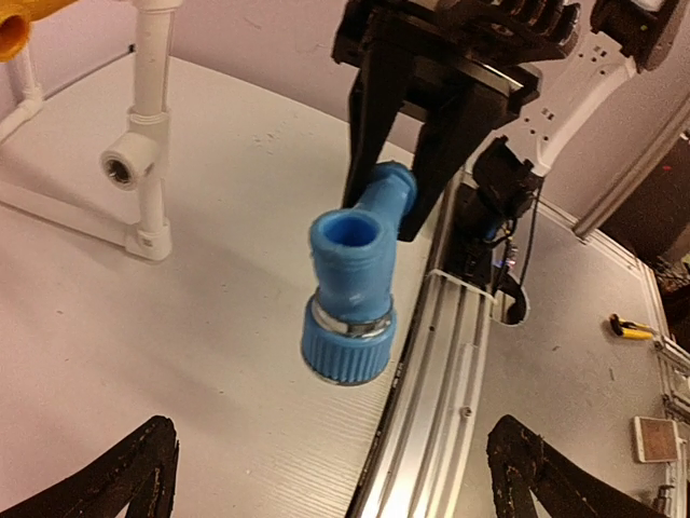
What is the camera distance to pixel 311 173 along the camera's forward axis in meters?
0.524

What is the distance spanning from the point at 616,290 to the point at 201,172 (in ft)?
2.489

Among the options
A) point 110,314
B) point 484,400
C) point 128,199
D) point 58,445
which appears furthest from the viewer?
point 128,199

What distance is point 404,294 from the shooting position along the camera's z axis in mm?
440

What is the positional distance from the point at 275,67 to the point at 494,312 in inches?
22.34

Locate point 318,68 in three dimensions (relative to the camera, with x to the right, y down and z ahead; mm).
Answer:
(-31, -333, 610)

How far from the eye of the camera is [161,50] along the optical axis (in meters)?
0.196

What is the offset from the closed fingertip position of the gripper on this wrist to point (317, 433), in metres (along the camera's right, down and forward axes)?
(-0.017, 0.116, 0.219)

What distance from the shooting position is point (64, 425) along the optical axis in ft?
0.788

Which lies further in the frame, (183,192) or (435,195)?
(183,192)

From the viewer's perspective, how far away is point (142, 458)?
0.072m

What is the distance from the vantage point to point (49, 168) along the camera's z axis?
397 mm

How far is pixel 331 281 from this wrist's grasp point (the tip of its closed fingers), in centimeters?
4.4

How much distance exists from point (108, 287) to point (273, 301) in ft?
0.591

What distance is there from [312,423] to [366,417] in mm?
54

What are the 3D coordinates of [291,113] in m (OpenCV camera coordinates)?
(-0.078, -0.242, 0.610)

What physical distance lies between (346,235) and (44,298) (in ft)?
1.224

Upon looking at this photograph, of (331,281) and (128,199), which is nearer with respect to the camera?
(331,281)

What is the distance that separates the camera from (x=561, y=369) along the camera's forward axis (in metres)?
0.420

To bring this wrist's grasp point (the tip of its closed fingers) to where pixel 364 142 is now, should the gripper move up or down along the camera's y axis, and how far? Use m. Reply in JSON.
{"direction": "up", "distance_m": 0.099}

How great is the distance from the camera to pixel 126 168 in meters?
0.240

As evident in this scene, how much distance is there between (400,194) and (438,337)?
290 mm

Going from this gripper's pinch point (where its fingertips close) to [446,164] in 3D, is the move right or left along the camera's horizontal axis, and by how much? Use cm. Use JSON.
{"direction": "right", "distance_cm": 4.9}

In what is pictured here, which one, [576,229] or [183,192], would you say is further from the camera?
[576,229]

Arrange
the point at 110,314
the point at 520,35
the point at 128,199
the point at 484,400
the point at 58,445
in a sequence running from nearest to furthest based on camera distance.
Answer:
the point at 520,35 → the point at 58,445 → the point at 110,314 → the point at 484,400 → the point at 128,199

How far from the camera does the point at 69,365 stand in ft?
0.899

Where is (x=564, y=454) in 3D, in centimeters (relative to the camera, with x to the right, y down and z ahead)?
(28.1, 24.9, 34.4)
